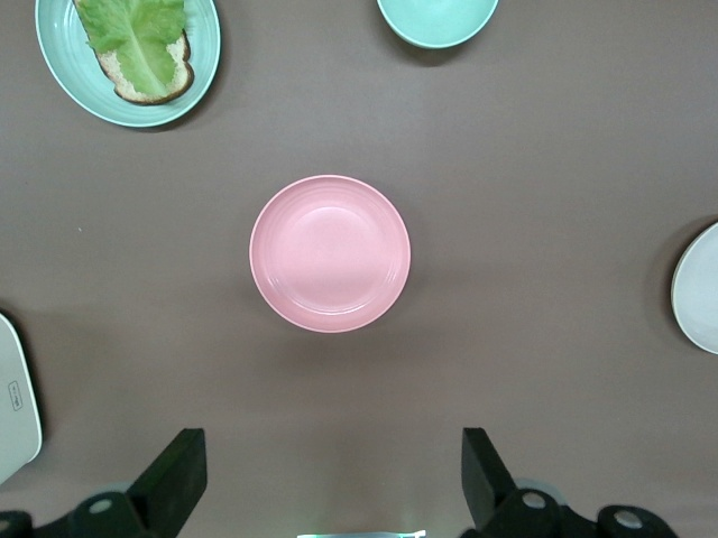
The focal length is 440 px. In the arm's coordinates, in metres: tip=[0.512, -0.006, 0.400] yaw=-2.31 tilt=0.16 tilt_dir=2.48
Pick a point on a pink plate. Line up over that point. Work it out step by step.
Pink plate: at (330, 251)
Going straight down, the gripper lands at: (350, 246)
Gap right in the image ≈ -0.026 m
Gap up in the image ≈ -0.007 m
Image right, in the arm's axes = (cos(yaw), sin(yaw)) = (cos(-2.31), sin(-2.31)) = (-0.674, -0.739)
Image up, in the arm's axes = (-sin(yaw), cos(yaw)) = (0.739, -0.674)
Move = gap right × image right + gap up × image up = -0.026 × (-0.674, -0.739) + (-0.007) × (0.739, -0.674) = (0.012, 0.024) m
New position = tip + move = (0.512, -0.006) + (0.012, 0.024) = (0.524, 0.018) m
Distance to move = √(0.012² + 0.024²) = 0.027 m
Lined up to begin with (within 0.02 m)? 0.027 ≥ 0.02, so no
